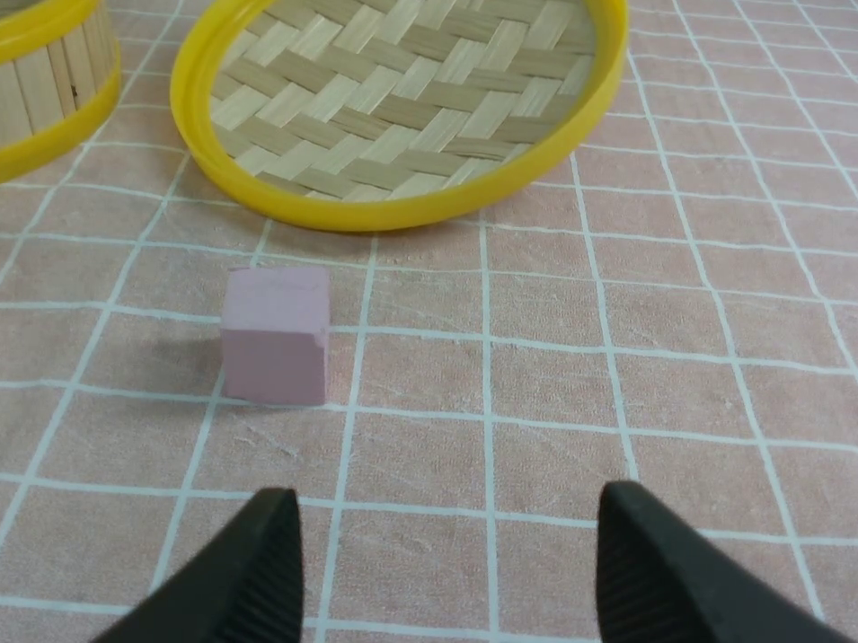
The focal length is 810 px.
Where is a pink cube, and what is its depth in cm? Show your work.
Pixel: (276, 304)
Edge pixels: (275, 268), (275, 403)
Apparent size = 403 - 268 = 135 px
True size ≈ 4.7 cm
Depth = focal length * true size / apparent size = 810 * 4.7 / 135 = 28.2 cm
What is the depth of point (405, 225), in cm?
35.0
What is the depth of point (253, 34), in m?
0.452
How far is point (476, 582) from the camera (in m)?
0.240
